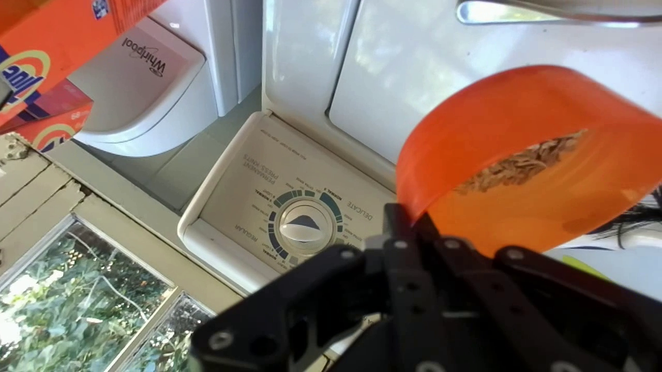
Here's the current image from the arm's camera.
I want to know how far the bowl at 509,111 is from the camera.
13.4cm
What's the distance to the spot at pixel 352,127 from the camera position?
41.2cm
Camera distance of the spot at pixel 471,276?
10.2cm
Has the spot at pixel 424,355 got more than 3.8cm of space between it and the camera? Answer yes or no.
yes
